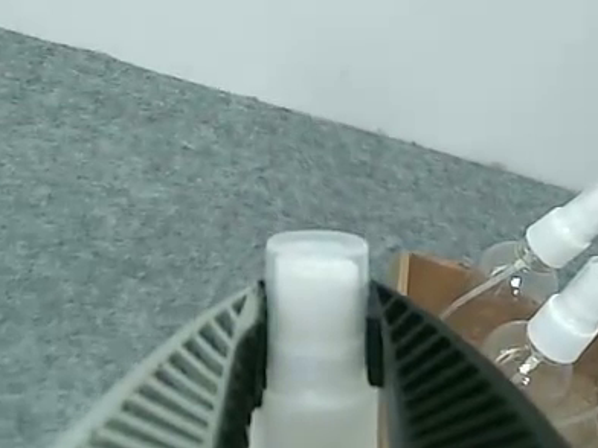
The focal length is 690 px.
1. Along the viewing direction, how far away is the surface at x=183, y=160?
I'd estimate 17.1 inches.
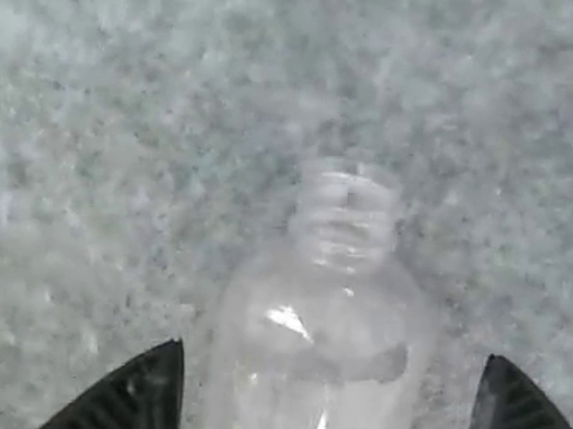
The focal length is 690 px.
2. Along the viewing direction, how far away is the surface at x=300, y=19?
I'd estimate 5.6 inches.
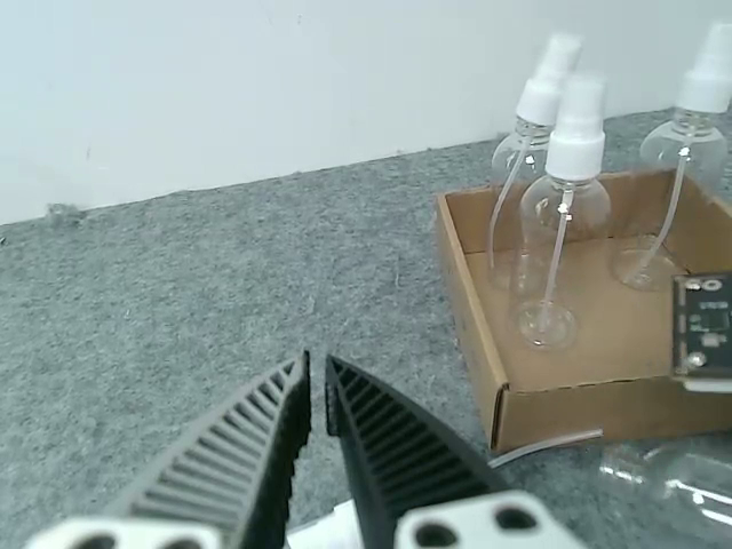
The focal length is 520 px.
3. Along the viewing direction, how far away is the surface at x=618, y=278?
I'd estimate 14.3 inches.
